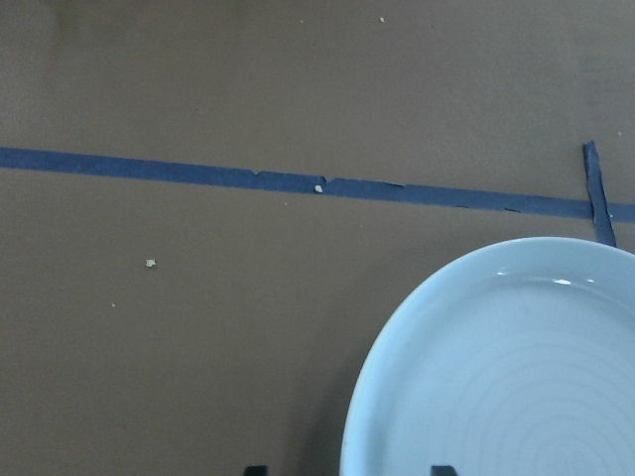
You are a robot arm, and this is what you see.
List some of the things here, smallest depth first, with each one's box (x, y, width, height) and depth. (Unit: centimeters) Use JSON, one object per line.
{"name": "white plate", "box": [340, 238, 295, 238], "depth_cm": 18.6}
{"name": "blue tape strip", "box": [0, 148, 635, 73], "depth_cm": 19.5}
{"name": "blue tape strip", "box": [583, 141, 34, 106], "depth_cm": 22.0}

